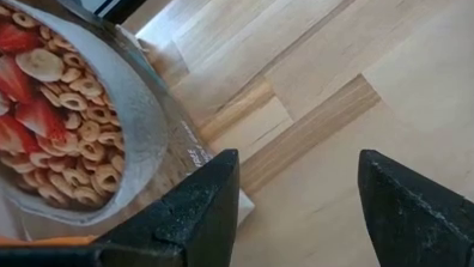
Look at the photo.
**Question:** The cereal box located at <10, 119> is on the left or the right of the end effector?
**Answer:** To reach the cereal box located at <10, 119>, the hand has to go left.

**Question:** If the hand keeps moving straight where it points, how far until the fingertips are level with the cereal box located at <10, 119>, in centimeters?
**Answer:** Measured along the approach axis, the fingertips are short of the cereal box located at <10, 119> by 6.0 centimeters.

